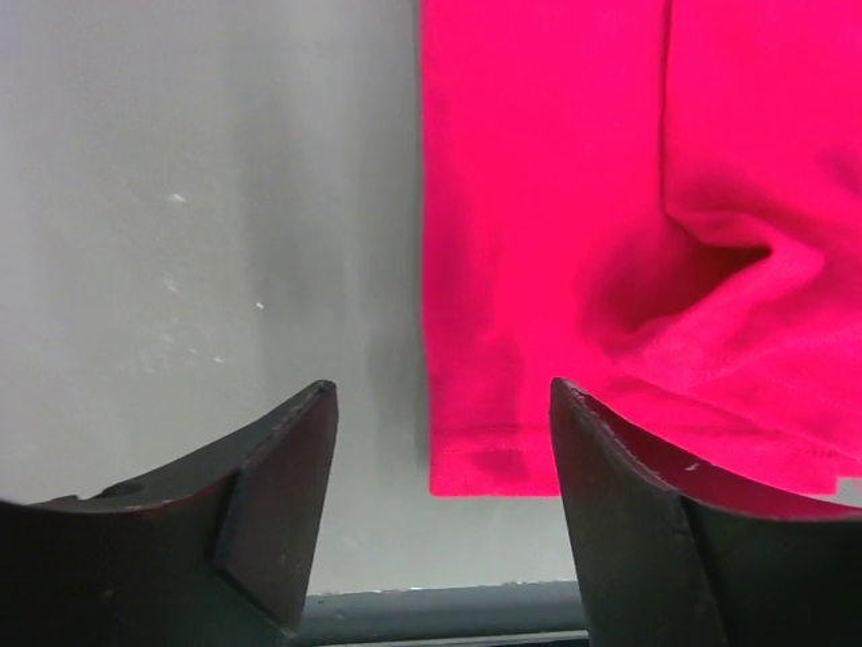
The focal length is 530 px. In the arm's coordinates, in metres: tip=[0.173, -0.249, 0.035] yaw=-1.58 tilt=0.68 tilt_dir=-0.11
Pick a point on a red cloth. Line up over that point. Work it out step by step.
Red cloth: at (644, 162)
Spot straight below the gripper: (437, 372)
Error right in the picture ≈ 0.061 m
Error up in the picture ≈ 0.064 m
Picture right, in the arm's axes = (cos(yaw), sin(yaw)) = (cos(-1.58), sin(-1.58)) = (-0.009, -1.000)
Picture up, in the arm's axes = (-sin(yaw), cos(yaw)) = (1.000, -0.009)
Move = error right × picture right + error up × picture up = 0.061 × (-0.009, -1.000) + 0.064 × (1.000, -0.009) = (0.063, -0.062) m
New position = tip + move = (0.173, -0.249) + (0.063, -0.062) = (0.236, -0.311) m
Distance to move = √(0.063² + (-0.062)²) = 0.088 m
Lined up already (within 0.02 m)? 0.088 ≥ 0.02, so no
